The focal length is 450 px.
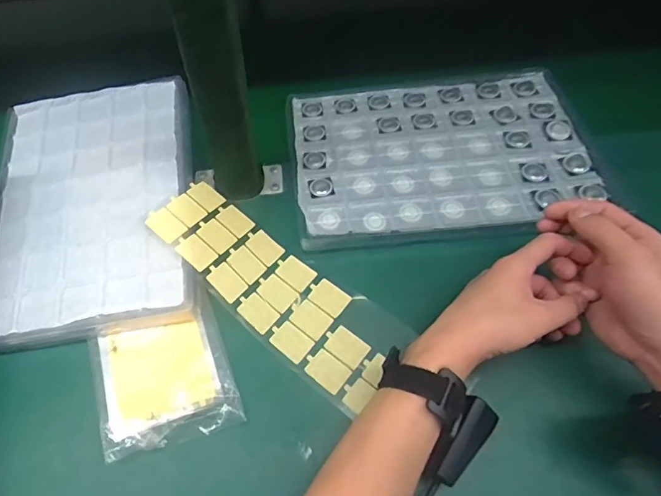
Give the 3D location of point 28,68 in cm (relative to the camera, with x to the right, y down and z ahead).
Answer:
(-66.3, -39.6, 90.9)

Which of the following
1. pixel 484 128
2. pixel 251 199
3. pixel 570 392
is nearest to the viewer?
pixel 570 392

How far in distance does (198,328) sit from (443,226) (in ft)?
0.844

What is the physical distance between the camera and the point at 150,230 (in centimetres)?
42.9

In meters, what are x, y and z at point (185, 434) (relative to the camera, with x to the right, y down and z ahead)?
(-0.127, 0.163, 0.377)

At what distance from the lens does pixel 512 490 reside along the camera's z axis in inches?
15.23

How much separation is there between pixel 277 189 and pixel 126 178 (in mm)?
166

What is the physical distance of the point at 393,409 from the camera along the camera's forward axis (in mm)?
337

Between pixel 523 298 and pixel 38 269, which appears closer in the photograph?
pixel 523 298

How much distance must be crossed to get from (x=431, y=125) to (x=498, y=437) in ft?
1.087

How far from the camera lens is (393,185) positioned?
503 mm

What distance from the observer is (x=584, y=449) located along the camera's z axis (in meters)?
0.398

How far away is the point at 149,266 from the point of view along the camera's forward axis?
1.373 ft

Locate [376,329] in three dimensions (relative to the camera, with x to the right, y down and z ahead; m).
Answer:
(0.040, 0.077, 0.436)

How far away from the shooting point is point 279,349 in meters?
0.415

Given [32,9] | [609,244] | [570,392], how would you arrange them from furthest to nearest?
[32,9]
[570,392]
[609,244]

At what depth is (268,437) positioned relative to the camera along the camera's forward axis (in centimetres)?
38.2

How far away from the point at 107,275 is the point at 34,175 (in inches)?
6.88

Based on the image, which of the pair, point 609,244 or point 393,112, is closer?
point 609,244

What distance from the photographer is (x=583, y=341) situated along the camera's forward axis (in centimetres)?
41.7

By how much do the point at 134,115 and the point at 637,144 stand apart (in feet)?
1.942

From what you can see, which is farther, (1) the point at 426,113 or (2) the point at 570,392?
(1) the point at 426,113

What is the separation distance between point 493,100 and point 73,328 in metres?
0.528
